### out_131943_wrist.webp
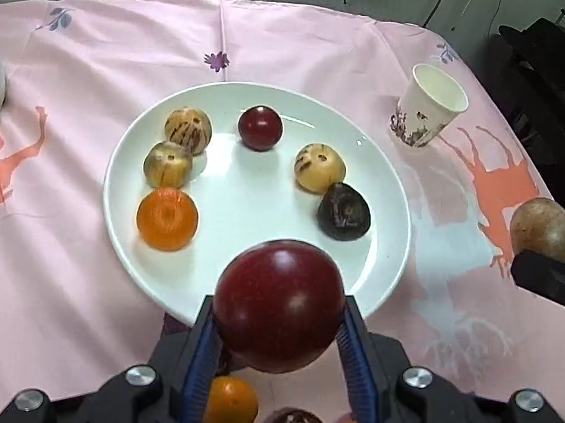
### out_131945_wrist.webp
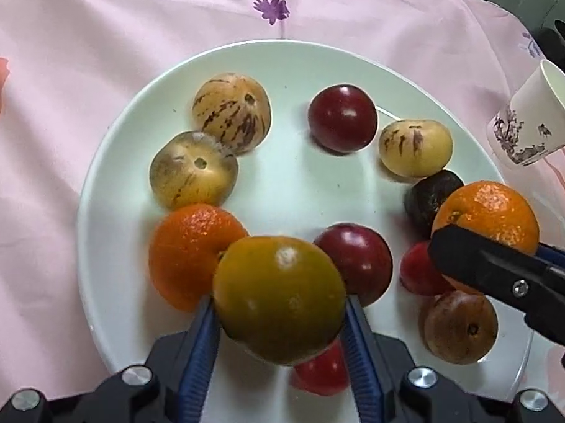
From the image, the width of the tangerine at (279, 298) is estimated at four centimetres.
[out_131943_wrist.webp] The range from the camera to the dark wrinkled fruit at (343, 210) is thirty-two centimetres.
